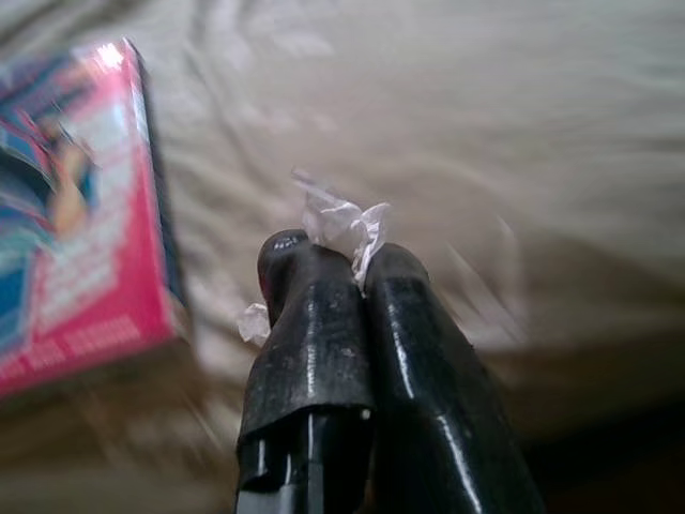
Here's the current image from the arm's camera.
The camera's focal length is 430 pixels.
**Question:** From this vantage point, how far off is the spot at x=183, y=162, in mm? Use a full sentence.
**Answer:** From where the picture was taken, the spot at x=183, y=162 is about 220 mm away.

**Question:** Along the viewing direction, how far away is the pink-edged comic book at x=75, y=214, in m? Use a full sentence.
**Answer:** The camera sees the pink-edged comic book at x=75, y=214 at a depth of 0.19 m.

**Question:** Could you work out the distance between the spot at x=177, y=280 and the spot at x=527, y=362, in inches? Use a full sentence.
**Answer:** distance from the spot at x=177, y=280 to the spot at x=527, y=362 is roughly 6 in

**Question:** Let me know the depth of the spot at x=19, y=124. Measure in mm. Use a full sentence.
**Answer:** Seen from the camera, the spot at x=19, y=124 lies at a depth of 230 mm.

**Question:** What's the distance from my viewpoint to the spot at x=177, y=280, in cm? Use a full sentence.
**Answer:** The estimated depth of the spot at x=177, y=280 from the camera is 18 cm.

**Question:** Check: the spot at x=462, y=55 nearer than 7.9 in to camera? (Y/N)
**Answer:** N.

